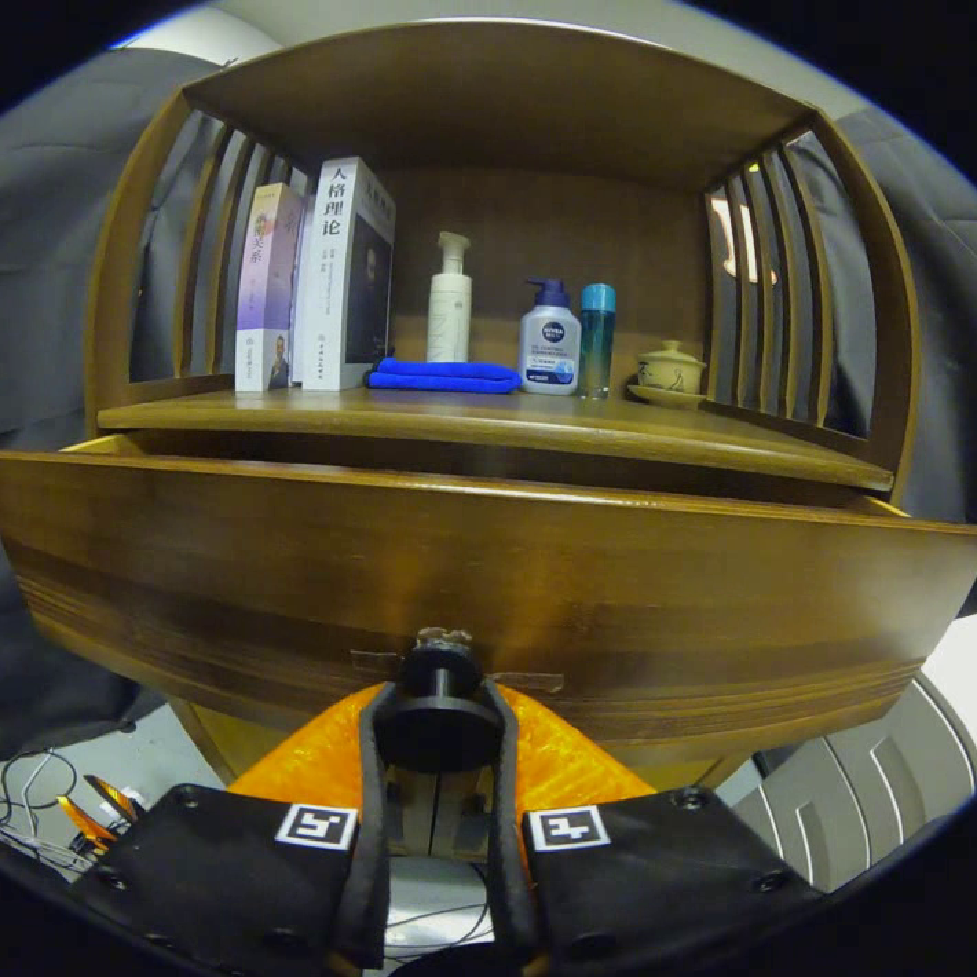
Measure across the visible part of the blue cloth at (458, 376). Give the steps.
Physical size ≈ 13.0 cm
Edge pixels: (369, 372), (516, 379)
Size in pixels = √((516 − 369)² + (379 − 372)²) = 147 px
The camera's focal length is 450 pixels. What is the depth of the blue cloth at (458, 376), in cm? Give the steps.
Distance = focal length × physical size / size in pixels = 450 × 13.0 / 147 = 39.8 cm
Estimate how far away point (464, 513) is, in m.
0.128
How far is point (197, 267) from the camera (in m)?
0.294
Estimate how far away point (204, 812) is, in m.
0.055
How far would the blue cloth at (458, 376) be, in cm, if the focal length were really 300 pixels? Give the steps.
Distance = focal length × physical size / size in pixels = 300 × 13.0 / 147 = 26.5 cm
